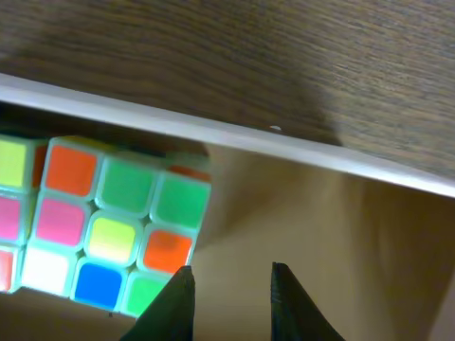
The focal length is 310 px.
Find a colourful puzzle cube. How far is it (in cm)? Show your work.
Location: (10, 156)
Edge pixels: (6, 190), (12, 136)
Size in pixels = sqrt((12 - 6)**2 + (190 - 136)**2) = 54 px
Real size ~ 1.8 cm
Distance from the camera = focal length * real size / size in pixels = 310 * 1.8 / 54 = 10.3 cm
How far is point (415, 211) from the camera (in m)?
0.17
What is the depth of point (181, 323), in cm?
7.1
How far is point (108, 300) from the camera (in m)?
0.11
